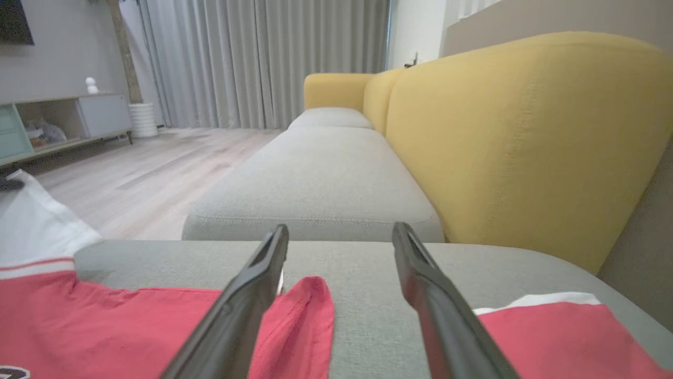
From the viewpoint of this photo, the yellow backrest at pixel (525,132) is 41 centimeters away.
The actual distance between the spot at (285,113) and the yellow backrest at pixel (525,132) is close to 335 centimeters.
Comparing the spot at (285,113) and the spot at (97,251), the smaller distance from the camera belongs to the spot at (97,251).
